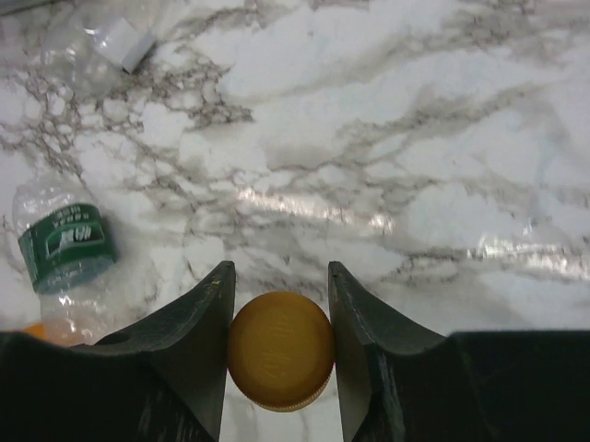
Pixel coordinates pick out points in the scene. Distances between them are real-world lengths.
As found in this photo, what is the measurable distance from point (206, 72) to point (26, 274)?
298mm

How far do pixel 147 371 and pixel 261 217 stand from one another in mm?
229

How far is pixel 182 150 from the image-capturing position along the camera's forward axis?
325mm

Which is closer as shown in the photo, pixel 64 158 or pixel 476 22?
pixel 476 22

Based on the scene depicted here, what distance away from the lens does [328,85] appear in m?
0.276

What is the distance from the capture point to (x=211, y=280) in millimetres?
120

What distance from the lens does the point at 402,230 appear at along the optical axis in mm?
245

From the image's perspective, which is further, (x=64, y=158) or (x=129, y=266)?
(x=64, y=158)

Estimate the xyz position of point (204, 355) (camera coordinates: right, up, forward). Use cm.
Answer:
(-2.5, -3.5, 9.6)

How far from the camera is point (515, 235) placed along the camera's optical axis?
8.64 inches

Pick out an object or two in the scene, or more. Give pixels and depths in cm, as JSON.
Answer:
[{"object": "green label", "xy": [66, 250], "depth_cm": 30.2}, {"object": "orange bottle cap", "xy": [280, 350], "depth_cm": 11.2}]

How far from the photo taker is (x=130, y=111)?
1.165 ft

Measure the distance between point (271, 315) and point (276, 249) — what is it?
0.538 ft

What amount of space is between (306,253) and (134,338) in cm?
20.0

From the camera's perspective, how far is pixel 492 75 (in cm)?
23.3

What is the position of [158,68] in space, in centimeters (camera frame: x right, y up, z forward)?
(-13.4, 14.9, 34.6)

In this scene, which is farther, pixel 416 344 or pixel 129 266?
pixel 129 266

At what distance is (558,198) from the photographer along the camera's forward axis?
213 millimetres
